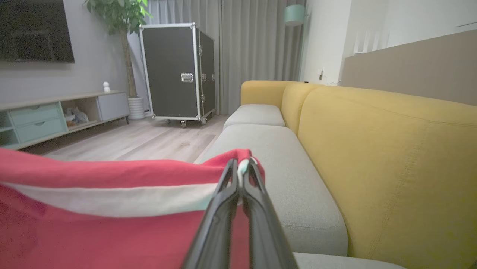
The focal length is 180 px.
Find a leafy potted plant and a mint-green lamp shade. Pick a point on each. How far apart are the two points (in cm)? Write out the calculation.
Leafy potted plant: pixel (123, 13), depth ~ 247.6 cm
Mint-green lamp shade: pixel (295, 9), depth ~ 242.3 cm
Difference in the image plane ~ 237.0 cm
Depth difference = 247.6 - 242.3 = 5.3 cm
Total distance = sqrt(difference in the image plane**2 + depth difference**2) = sqrt(237.0**2 + 5.3**2) = 237.1 cm
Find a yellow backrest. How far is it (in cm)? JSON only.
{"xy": [388, 141], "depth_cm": 44.5}
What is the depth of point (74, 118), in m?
2.08
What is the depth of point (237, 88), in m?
3.36
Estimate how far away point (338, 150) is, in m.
0.69
